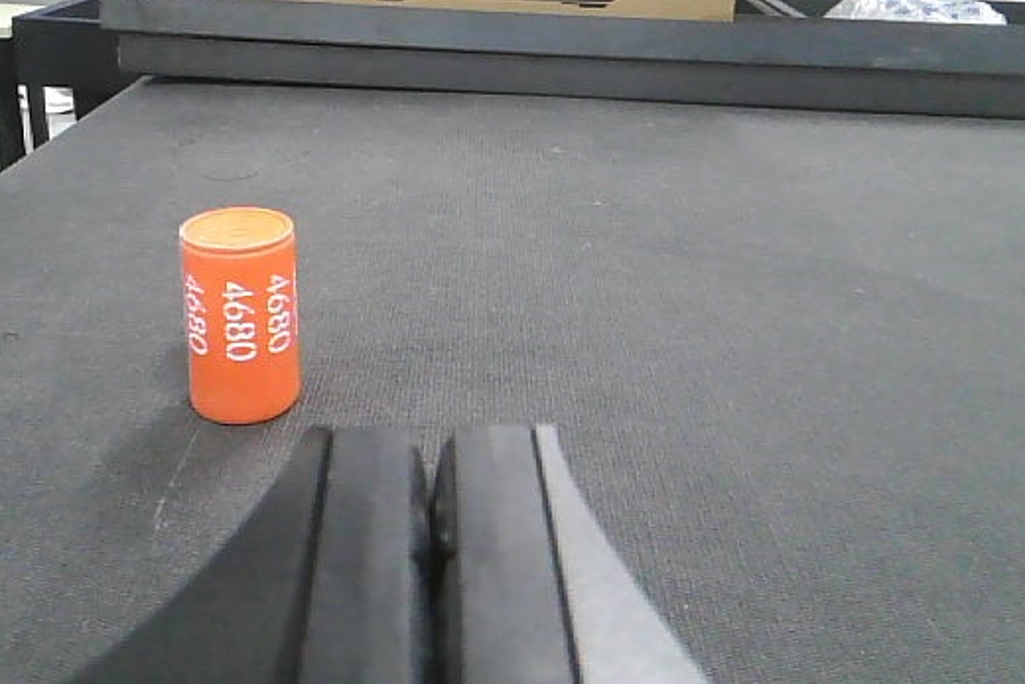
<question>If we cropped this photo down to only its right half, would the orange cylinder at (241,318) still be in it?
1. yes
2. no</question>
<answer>2.</answer>
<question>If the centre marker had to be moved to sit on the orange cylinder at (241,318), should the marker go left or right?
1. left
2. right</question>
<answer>1.</answer>
